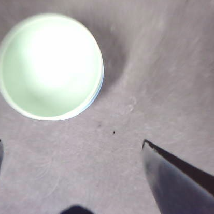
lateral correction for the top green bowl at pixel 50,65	left
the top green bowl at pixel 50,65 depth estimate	0.354 metres
